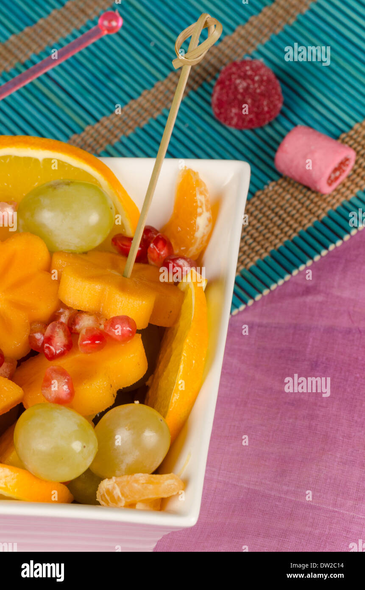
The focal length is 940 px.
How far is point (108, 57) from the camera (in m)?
0.360
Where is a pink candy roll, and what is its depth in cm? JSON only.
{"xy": [314, 158], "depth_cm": 32.7}
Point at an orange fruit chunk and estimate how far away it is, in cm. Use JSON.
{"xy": [182, 358], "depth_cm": 23.0}
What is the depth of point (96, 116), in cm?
35.3
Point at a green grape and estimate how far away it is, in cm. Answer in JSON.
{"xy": [66, 215], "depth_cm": 24.2}
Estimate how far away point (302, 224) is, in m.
0.336
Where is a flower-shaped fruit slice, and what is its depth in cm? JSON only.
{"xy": [87, 374], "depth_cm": 23.1}
